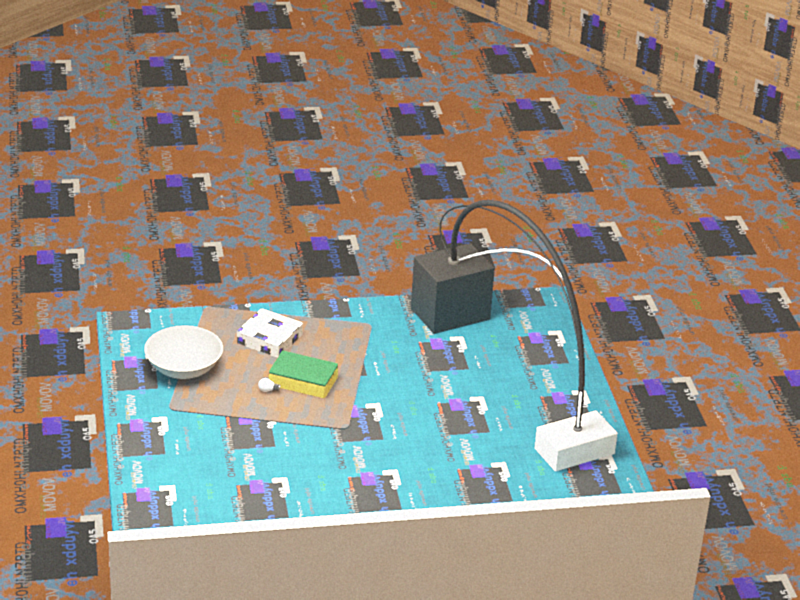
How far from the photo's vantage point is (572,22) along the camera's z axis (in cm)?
654.9

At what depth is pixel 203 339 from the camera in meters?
3.49

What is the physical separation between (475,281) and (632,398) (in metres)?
1.55

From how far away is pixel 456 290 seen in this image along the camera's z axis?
3.55m

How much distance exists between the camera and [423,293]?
3.58m

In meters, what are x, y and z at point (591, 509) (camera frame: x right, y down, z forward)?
(0.287, 0.314, 2.966)

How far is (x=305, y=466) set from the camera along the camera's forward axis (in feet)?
10.68

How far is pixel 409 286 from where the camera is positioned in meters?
5.39

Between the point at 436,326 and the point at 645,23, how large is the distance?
301.0 centimetres

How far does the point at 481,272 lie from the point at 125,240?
216.5 centimetres

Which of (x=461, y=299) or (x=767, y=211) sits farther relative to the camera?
(x=767, y=211)

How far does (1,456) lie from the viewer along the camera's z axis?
470.4cm

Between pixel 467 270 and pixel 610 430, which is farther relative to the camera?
pixel 467 270

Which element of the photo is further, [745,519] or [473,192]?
[473,192]

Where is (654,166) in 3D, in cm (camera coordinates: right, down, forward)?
(77.3, -40.5, 600.4)

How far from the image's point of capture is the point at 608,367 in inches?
201.68

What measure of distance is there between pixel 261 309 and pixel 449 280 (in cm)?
34.5
